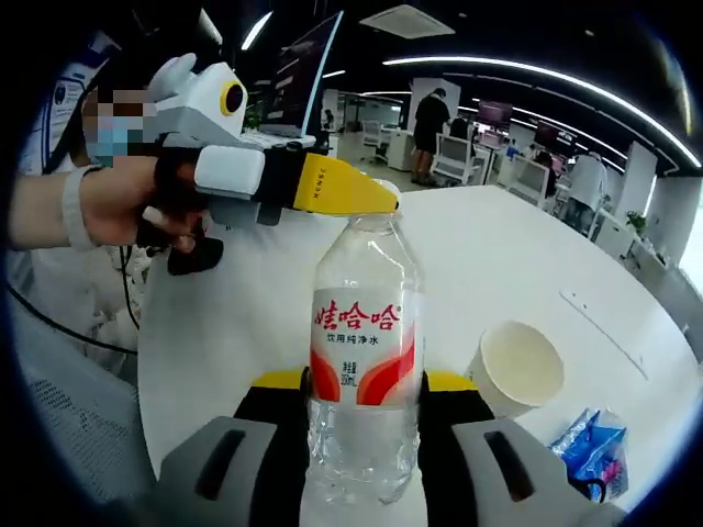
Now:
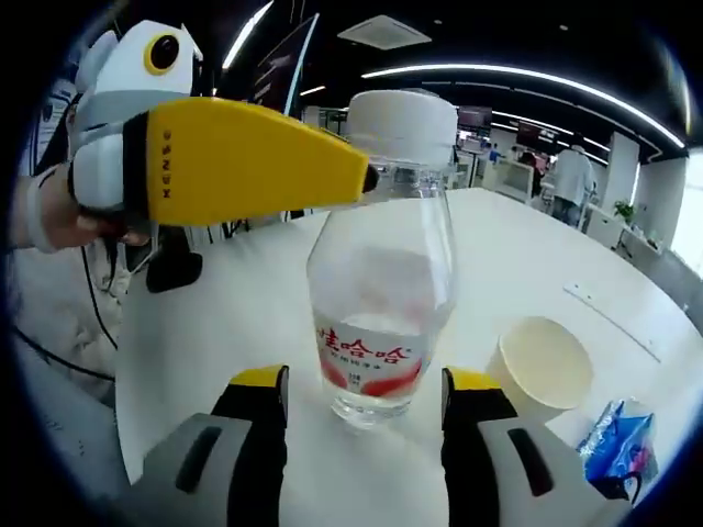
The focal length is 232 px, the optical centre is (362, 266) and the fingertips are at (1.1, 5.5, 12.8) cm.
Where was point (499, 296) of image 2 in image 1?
[494, 298]
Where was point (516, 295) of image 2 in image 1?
[511, 298]
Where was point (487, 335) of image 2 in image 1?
[476, 333]
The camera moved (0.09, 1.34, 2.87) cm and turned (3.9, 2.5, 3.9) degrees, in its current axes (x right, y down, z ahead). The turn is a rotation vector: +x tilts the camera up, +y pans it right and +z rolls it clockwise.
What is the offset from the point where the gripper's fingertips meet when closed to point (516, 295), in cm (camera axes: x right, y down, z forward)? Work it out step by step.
Same point in image 1: (511, 298)
Lens distortion: large, but it has little effect on this depth
Without the rotation = (511, 298) rotated by (-3.9, -2.5, -3.9) degrees = (501, 303)
Disparity in x = 501 - 516 = -15 px
Pixels from centre = 501 - 362 = 139 px
Depth = (focal length · move right - pixels from centre · move ahead) / disparity = (232 · 0.09 - 139 · 2.87) / (-15) = (20.88 - 398.93) / (-15) = -378.05 / (-15) = 25.2 cm
Right of the camera ≈ 20.1 cm
Down from the camera ≈ 3.9 cm
From the fingertips = (right, down, depth) - fingertips = (20.1, 3.9, 25.2) - (1.1, 5.5, 12.8) = (19.0, -1.6, 12.4) cm
Between the fingers? no
